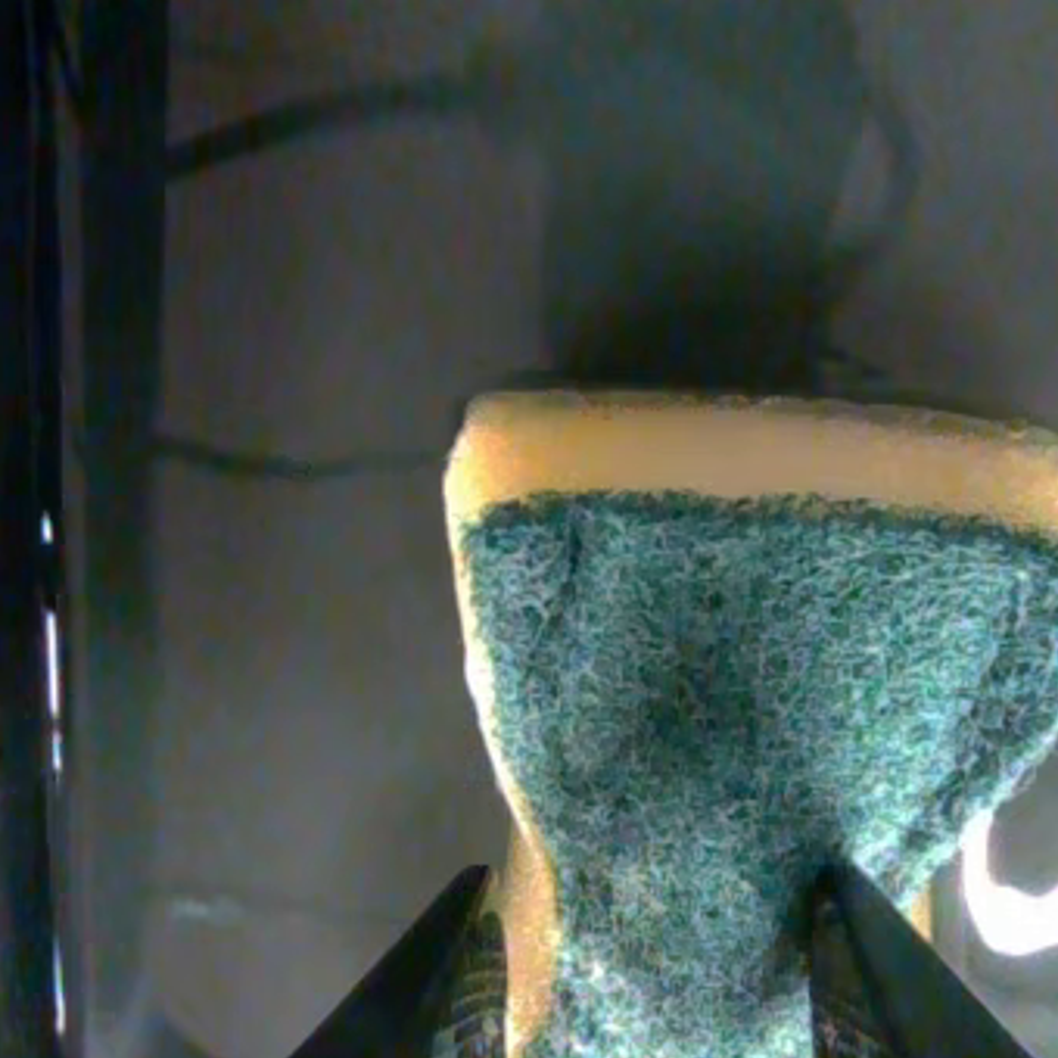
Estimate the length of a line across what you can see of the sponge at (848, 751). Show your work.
Physical size ≈ 4.7 cm
Opposite edges: (490, 751), (1047, 751)
Size in the image = 1047 - 490 = 557 px
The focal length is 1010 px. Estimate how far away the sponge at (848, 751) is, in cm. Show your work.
Distance = focal length * physical size / size in the image = 1010 * 4.7 / 557 = 8.5 cm
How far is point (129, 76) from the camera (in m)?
0.087
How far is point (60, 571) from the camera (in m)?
0.104
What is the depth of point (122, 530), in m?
0.103
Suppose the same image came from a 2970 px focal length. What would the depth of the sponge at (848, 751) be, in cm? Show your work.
Distance = focal length * physical size / size in the image = 2970 * 4.7 / 557 = 25.1 cm
